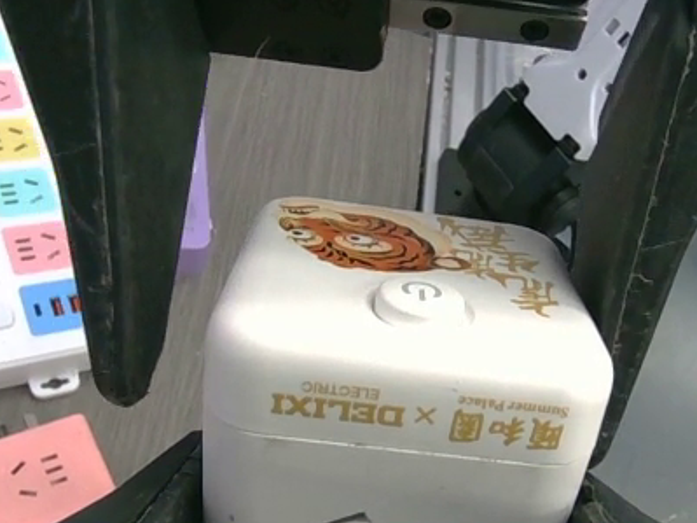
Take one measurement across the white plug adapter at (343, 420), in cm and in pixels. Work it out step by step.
Physical size ≈ 5.4 cm
Opposite edges: (203, 405), (592, 448)
Size in pixels = √((592 − 203)² + (448 − 405)²) = 391 px
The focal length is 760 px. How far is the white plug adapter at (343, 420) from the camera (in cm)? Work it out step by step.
Distance from the camera = focal length × physical size / size in pixels = 760 × 5.4 / 391 = 10.5 cm
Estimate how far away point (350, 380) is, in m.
0.099
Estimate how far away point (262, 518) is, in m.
0.110
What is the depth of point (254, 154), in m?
0.577
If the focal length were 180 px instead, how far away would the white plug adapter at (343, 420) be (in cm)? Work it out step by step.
Distance from the camera = focal length × physical size / size in pixels = 180 × 5.4 / 391 = 2.5 cm
